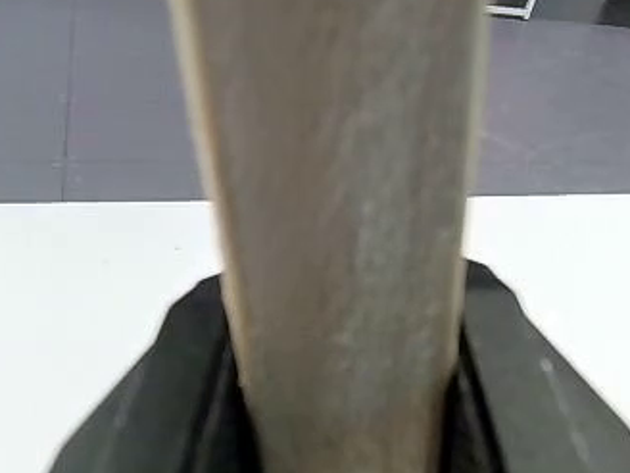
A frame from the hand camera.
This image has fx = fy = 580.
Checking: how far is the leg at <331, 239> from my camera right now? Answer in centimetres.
The camera is 5.8 centimetres from the leg at <331, 239>.
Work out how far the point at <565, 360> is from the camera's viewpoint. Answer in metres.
I'd estimate 0.062 metres.
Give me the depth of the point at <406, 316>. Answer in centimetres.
6.0 centimetres, roughly.
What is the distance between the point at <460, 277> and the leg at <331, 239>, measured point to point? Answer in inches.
Best guess: 0.6 inches.
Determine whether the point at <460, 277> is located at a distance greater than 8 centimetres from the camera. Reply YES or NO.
NO
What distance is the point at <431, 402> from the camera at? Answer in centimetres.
Estimated at 6.5 centimetres.
